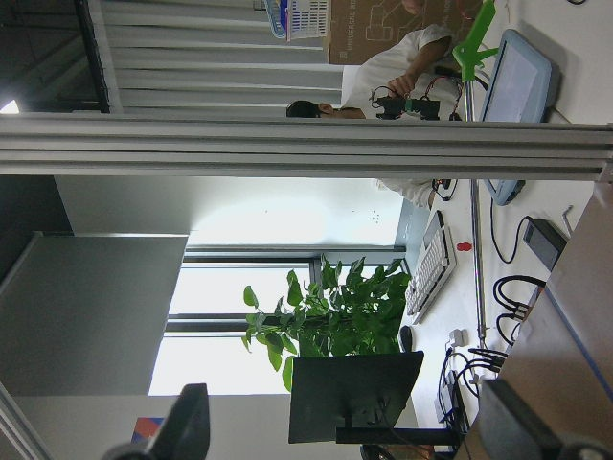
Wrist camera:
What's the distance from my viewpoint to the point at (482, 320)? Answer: 1000 mm
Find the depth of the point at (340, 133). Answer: 480 mm
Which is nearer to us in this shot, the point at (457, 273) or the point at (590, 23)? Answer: the point at (590, 23)
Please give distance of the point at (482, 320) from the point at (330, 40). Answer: 1860 mm
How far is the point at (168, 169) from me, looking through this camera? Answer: 490 mm
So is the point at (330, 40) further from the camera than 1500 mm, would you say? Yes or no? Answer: yes
